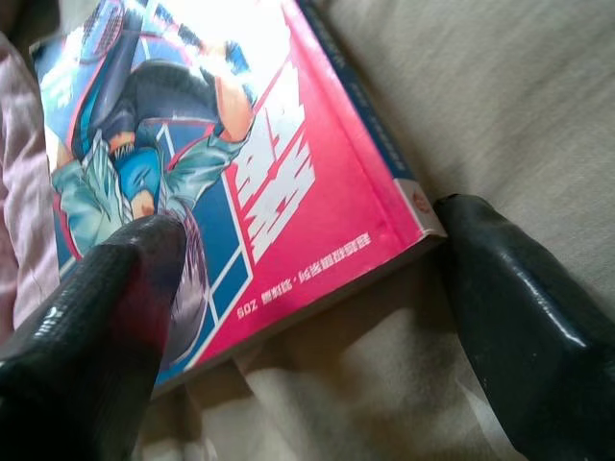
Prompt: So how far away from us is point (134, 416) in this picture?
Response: 69 mm from the camera.

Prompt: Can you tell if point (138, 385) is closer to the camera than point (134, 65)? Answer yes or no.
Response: Yes.

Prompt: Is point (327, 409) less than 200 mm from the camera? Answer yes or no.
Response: Yes.

